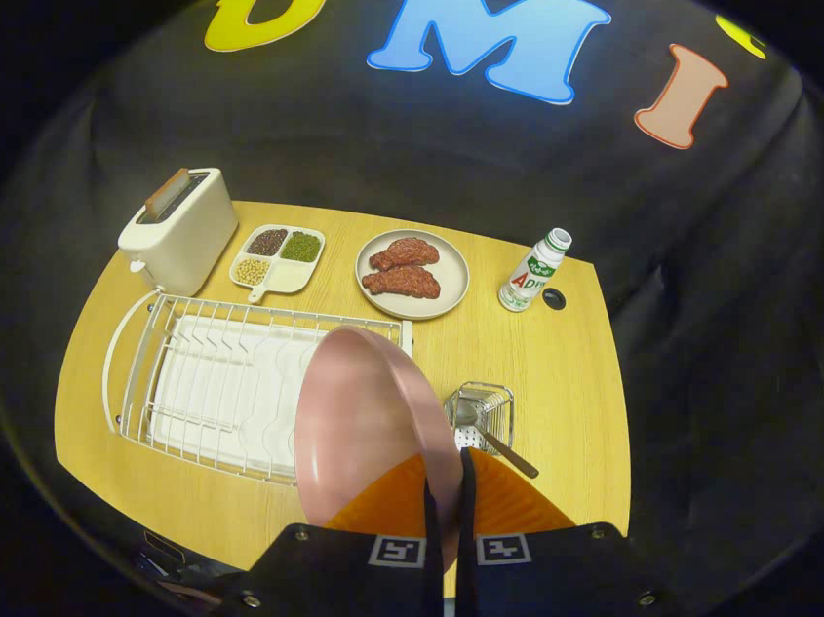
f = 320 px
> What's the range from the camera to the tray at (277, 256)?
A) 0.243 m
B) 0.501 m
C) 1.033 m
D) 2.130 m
B) 0.501 m
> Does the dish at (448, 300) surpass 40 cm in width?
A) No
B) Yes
A) No
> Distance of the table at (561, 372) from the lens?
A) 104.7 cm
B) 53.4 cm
B) 53.4 cm
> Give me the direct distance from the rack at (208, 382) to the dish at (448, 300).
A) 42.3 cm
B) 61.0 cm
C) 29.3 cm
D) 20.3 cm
A) 42.3 cm
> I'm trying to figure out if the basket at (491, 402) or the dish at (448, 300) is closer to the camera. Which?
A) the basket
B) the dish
A) the basket
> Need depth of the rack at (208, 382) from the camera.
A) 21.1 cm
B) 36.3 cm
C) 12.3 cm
B) 36.3 cm
